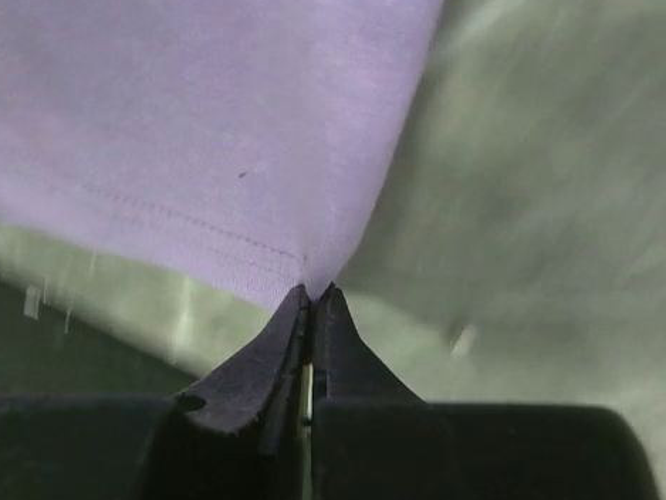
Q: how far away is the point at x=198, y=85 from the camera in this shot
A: 0.136 meters
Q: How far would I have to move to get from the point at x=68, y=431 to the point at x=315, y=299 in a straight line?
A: 0.102 meters
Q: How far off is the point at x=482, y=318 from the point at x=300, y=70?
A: 0.090 meters
